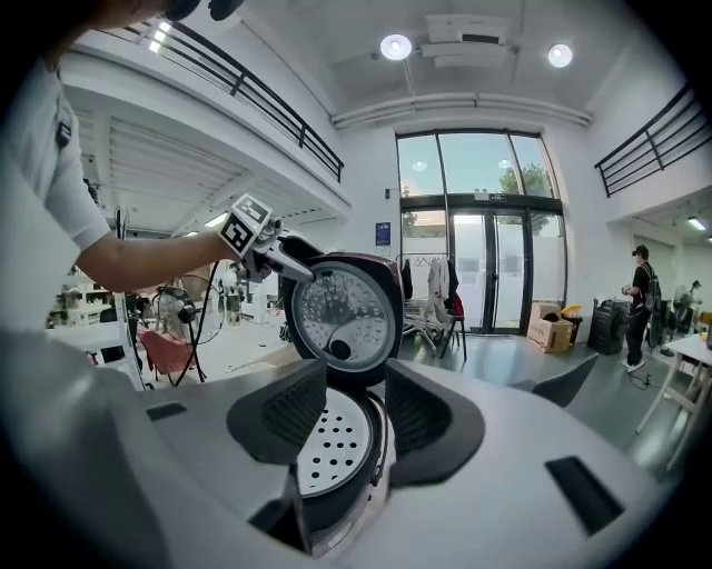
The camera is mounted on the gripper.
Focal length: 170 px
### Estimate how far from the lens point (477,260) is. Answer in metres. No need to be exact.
2.77 metres

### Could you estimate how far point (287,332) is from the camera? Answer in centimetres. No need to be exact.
325 centimetres

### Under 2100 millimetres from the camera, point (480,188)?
nope

